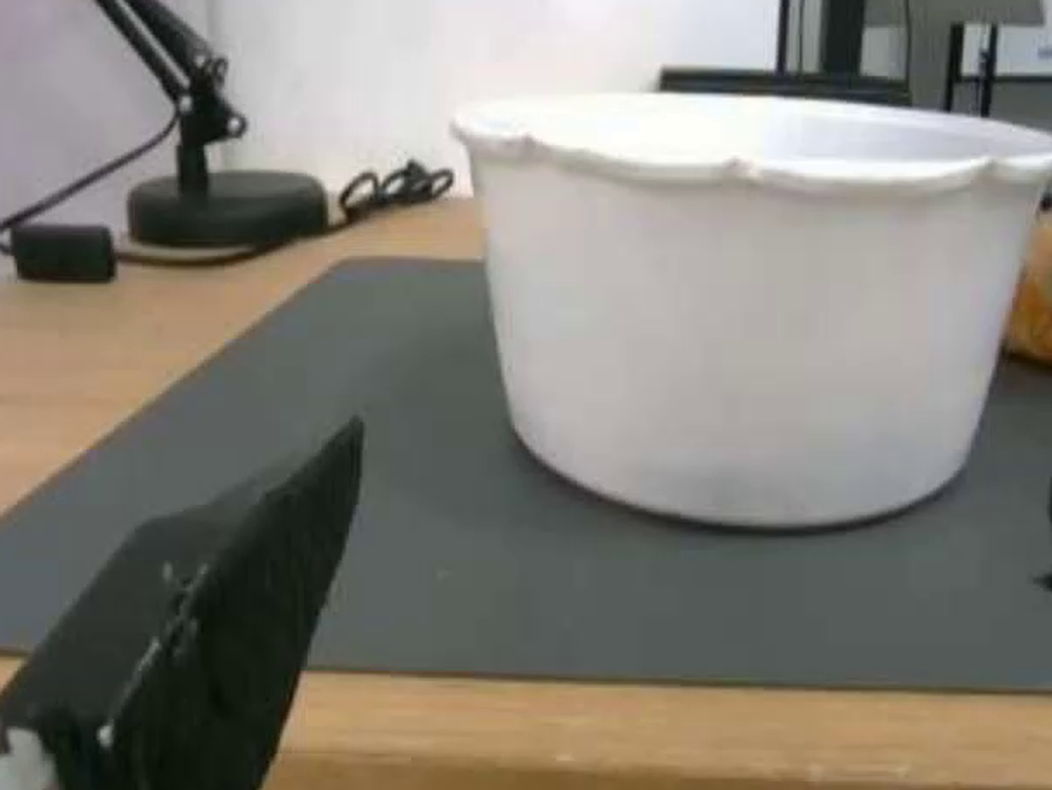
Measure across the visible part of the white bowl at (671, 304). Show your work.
Actual size ≈ 18.1 cm
Endpoints: (491, 292), (1001, 328)
Apparent size = sqrt((1001 - 491)^2 + (328 - 292)^2) = 511 px
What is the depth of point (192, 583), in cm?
8.8
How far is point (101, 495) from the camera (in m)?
0.303
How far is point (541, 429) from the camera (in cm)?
30.7
